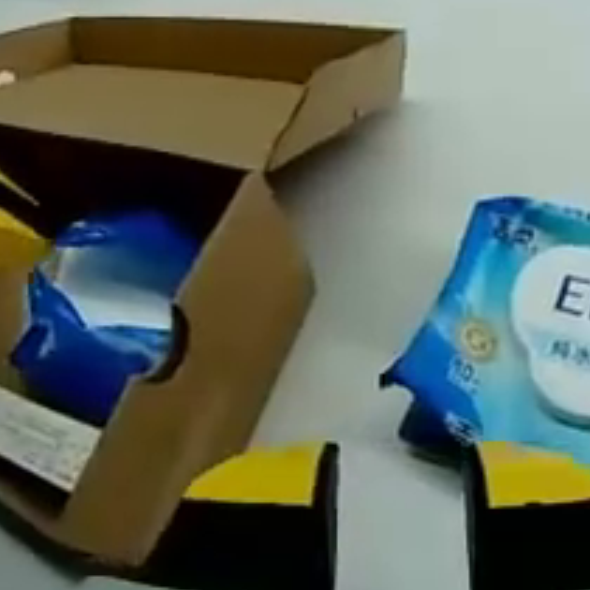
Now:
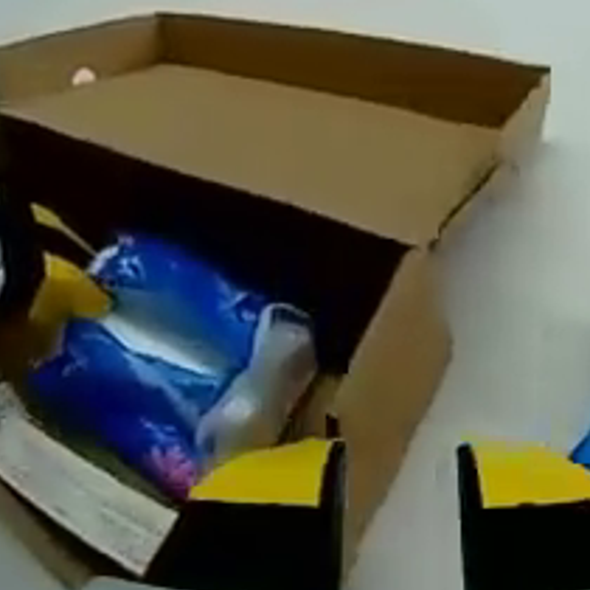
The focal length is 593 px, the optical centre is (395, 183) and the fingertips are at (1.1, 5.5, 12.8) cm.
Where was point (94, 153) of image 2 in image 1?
[15, 134]
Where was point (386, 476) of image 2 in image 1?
[254, 389]
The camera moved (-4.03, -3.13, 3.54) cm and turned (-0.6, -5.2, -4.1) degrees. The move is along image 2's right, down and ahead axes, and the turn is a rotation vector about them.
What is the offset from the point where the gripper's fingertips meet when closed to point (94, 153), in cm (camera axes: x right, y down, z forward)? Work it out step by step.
Same point in image 1: (15, 134)
Lens distortion: too large to triangulate
Estimated depth: about 26.8 cm
Right of the camera: about -15.0 cm
Down from the camera: about -1.5 cm
Offset = (right, down, depth) - fingertips = (-15.0, -1.5, 26.8) - (1.1, 5.5, 12.8) = (-16.1, -7.0, 14.0) cm
Is that point where the fingertips would close? no
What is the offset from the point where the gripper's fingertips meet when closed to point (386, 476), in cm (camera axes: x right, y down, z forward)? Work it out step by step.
Same point in image 1: (254, 389)
Lens distortion: too large to triangulate
Estimated depth: about 21.1 cm
Right of the camera: about -0.3 cm
Down from the camera: about 11.4 cm
Offset = (right, down, depth) - fingertips = (-0.3, 11.4, 21.1) - (1.1, 5.5, 12.8) = (-1.4, 5.9, 8.3) cm
Is that point where the fingertips would close? no
